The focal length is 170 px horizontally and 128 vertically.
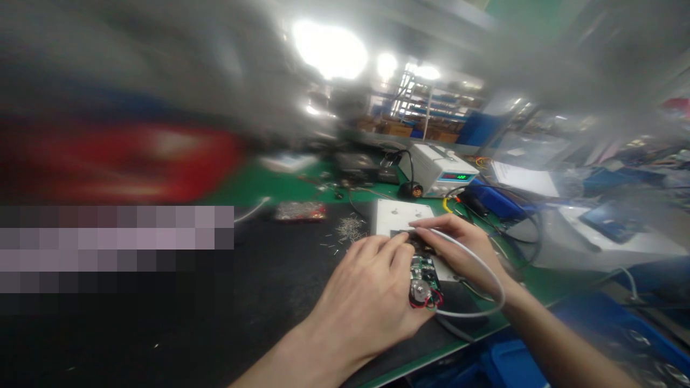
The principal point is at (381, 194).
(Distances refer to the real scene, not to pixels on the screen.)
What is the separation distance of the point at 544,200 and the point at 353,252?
0.66 m

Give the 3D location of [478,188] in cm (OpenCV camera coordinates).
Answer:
(33.4, -2.8, 58.1)

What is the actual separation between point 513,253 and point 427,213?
0.27 meters

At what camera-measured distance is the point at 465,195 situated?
573mm

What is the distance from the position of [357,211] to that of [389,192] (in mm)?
152

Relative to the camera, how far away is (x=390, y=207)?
34.9 centimetres

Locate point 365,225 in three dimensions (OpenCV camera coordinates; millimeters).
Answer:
(-36, 94, 387)

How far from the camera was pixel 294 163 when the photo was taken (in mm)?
522

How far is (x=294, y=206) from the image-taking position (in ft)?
1.22

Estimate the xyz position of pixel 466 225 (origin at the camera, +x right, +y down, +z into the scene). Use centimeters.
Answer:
(11.6, 5.7, 22.9)

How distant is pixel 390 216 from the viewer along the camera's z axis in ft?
1.07

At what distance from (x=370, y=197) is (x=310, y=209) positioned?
0.17 meters

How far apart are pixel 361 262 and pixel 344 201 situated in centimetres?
27.6

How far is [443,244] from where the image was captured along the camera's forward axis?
0.748 feet

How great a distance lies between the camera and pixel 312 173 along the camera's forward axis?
1.678ft

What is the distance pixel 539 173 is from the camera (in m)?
0.64

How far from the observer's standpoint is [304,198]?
16.33 inches
